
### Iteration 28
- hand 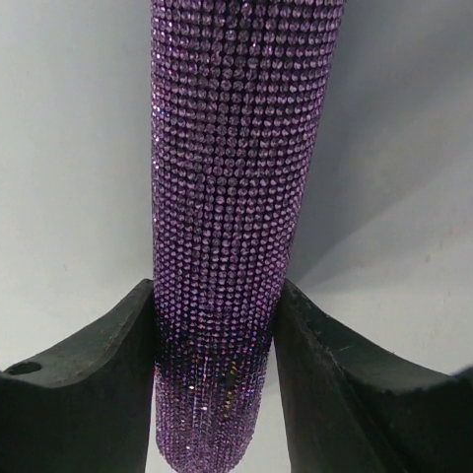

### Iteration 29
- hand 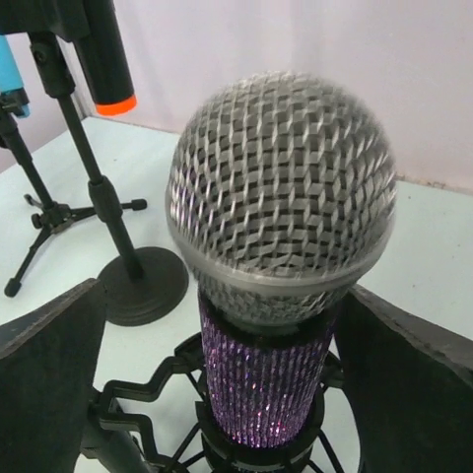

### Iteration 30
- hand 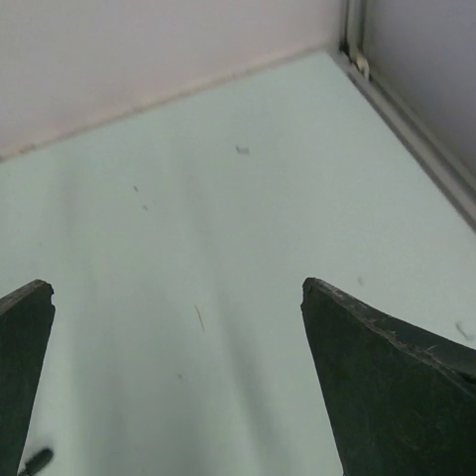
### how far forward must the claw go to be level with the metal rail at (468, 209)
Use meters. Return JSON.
{"answer_m": 0.180}

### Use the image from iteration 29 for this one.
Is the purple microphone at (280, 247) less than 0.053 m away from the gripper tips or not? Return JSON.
{"answer": false}

